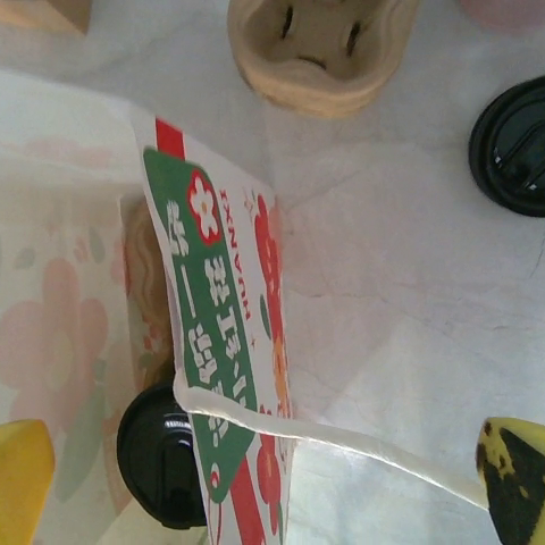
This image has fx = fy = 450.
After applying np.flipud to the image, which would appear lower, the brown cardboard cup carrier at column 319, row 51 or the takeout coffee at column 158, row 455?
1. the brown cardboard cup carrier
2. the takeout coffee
1. the brown cardboard cup carrier
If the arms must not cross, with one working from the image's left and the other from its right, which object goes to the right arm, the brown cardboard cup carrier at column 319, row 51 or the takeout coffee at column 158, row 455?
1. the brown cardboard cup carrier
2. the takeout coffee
1. the brown cardboard cup carrier
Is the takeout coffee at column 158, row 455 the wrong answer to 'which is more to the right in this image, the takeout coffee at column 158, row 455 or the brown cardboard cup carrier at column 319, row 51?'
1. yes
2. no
1. yes
